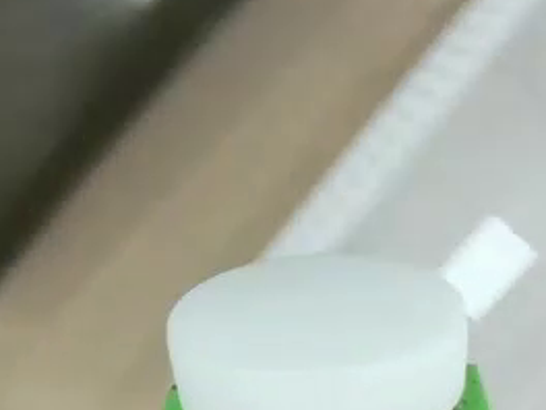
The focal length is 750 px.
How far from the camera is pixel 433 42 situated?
1.140 ft

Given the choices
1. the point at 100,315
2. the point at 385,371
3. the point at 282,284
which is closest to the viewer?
the point at 385,371

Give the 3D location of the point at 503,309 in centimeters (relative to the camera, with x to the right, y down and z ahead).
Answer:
(12.7, 5.7, 39.9)

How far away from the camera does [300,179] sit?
0.364 metres

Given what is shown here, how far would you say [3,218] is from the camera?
1.158 feet

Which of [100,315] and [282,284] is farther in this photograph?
[100,315]

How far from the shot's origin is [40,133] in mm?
342

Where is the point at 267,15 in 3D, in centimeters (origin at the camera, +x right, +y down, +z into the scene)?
(-0.3, -8.6, 33.7)

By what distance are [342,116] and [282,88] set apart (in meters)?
0.032

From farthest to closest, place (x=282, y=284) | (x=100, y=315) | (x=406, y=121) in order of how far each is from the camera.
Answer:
(x=100, y=315)
(x=406, y=121)
(x=282, y=284)

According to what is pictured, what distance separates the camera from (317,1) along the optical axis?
13.24 inches

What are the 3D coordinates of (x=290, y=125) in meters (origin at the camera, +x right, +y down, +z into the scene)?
(0.008, -0.038, 0.355)

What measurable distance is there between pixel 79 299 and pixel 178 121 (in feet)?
0.346

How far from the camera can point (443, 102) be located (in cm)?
32.6

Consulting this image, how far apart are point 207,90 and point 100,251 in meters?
0.096

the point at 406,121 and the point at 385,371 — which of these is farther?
the point at 406,121

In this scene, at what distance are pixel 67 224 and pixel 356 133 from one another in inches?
5.81

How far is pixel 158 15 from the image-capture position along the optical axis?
32.9 centimetres

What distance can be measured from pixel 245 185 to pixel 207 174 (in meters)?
0.019

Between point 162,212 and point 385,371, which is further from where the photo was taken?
point 162,212

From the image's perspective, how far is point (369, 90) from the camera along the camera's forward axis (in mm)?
353

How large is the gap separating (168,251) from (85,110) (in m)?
0.081

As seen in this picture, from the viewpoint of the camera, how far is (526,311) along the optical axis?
40.0 centimetres
